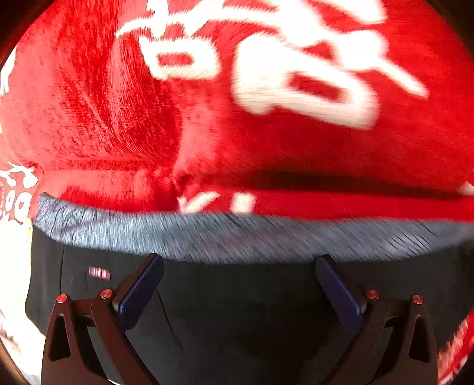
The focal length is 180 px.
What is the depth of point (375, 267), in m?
0.109
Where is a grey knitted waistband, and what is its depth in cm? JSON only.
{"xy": [207, 237], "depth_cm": 13.2}
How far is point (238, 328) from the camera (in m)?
0.109
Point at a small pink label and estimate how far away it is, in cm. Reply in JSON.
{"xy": [99, 272], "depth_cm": 12.5}
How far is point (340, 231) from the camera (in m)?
0.124
